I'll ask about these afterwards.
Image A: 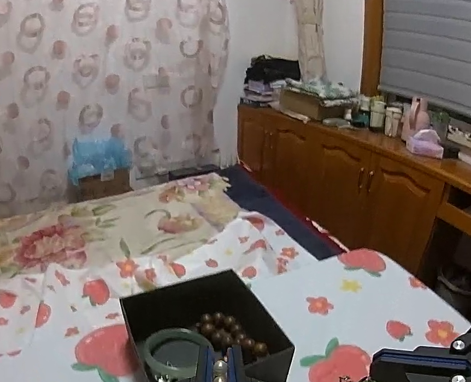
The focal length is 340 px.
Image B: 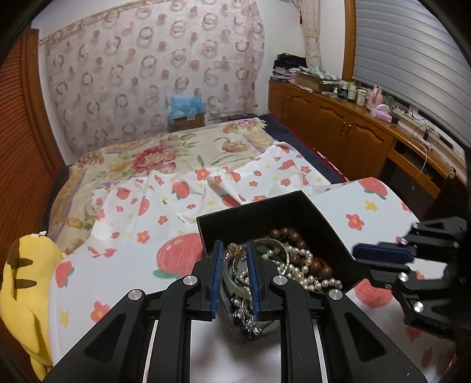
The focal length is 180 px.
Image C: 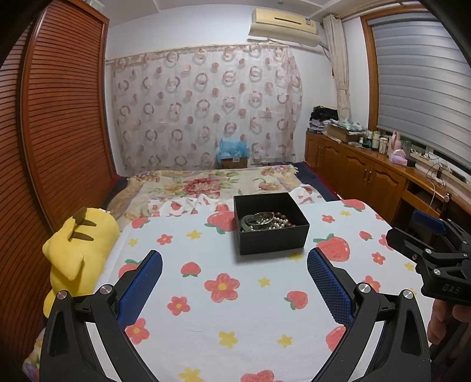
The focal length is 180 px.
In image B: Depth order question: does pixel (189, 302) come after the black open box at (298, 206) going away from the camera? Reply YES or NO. NO
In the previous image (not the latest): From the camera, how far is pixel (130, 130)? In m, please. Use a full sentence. The camera depth at pixel (130, 130) is 1.6 m.
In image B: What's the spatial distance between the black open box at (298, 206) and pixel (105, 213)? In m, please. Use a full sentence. The black open box at (298, 206) and pixel (105, 213) sit about 0.6 m from each other.
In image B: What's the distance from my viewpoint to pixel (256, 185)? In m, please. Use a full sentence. Relative to the camera, pixel (256, 185) sits at a depth of 0.7 m.
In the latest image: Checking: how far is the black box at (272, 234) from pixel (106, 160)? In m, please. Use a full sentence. In the real scene, the black box at (272, 234) and pixel (106, 160) are separated by 1.3 m, point to point.
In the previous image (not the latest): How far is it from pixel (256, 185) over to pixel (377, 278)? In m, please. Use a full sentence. The segment joining pixel (256, 185) and pixel (377, 278) has a length of 0.6 m.
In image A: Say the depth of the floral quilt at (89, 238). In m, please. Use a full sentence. The floral quilt at (89, 238) appears at a camera distance of 1.1 m.
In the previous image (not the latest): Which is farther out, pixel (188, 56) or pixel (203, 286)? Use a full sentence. Between pixel (203, 286) and pixel (188, 56), the one that lies farther from the camera is pixel (188, 56).
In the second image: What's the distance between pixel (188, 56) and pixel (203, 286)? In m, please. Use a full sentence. As the crow flies, pixel (188, 56) to pixel (203, 286) is 2.0 m.
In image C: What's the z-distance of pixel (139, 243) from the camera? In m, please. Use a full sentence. The camera's distance to pixel (139, 243) comes out to 0.4 m.
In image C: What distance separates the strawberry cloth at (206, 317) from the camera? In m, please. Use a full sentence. The camera is separated from the strawberry cloth at (206, 317) by 0.2 m.
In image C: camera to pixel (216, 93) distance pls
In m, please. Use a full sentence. The z-distance from the camera to pixel (216, 93) is 1.8 m.
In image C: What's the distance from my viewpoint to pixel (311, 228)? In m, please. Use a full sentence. Measured from the camera, pixel (311, 228) is 0.4 m away.
